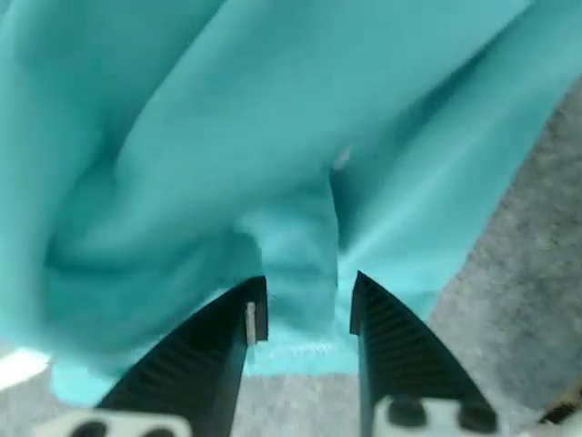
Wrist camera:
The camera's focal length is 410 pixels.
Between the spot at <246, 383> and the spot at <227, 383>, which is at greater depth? The spot at <246, 383>.
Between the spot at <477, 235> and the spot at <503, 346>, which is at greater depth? The spot at <503, 346>.
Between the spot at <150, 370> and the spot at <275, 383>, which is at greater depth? The spot at <275, 383>.
